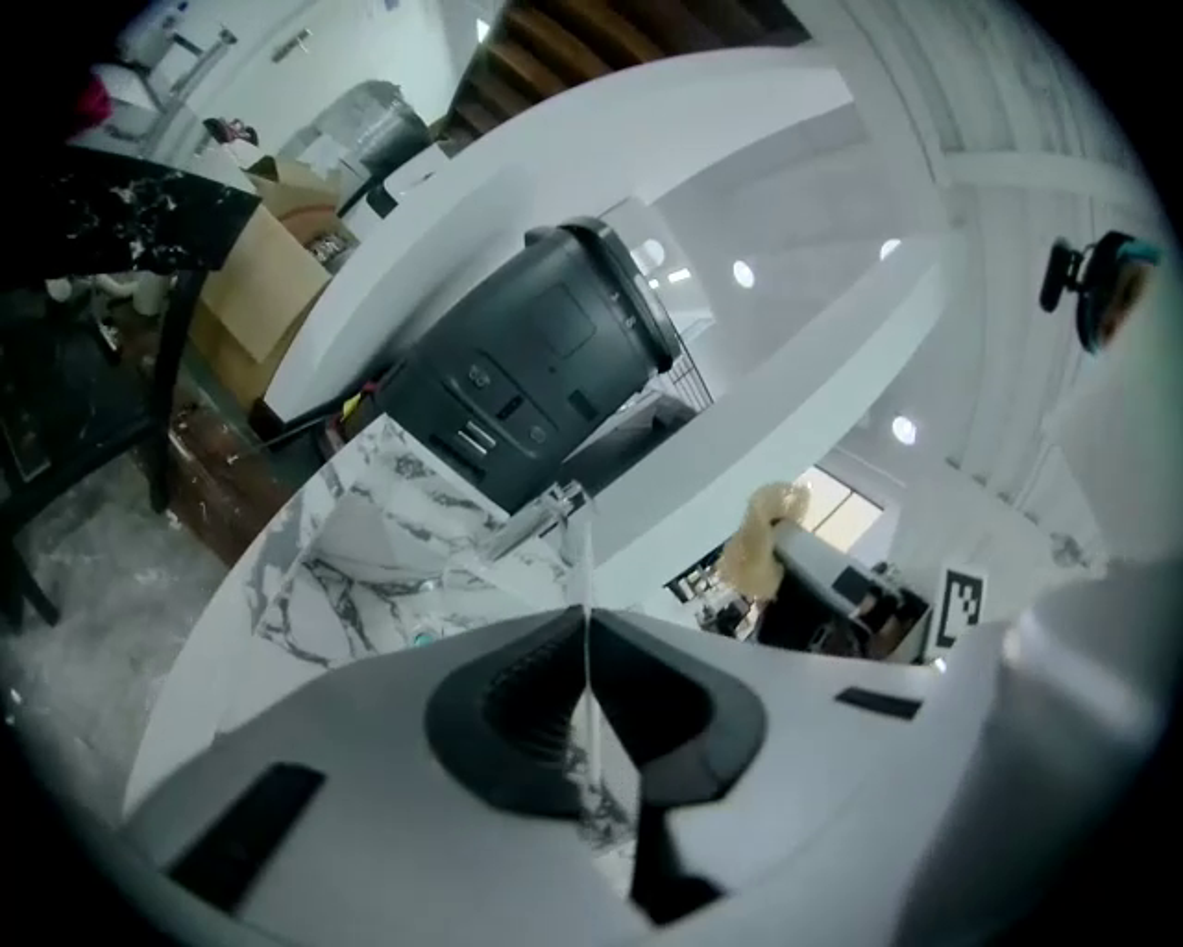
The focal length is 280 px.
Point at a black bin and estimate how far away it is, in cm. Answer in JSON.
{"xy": [538, 361], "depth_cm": 68.2}
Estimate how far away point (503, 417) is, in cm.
72.9
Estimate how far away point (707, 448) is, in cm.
65.1
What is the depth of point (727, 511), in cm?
61.9
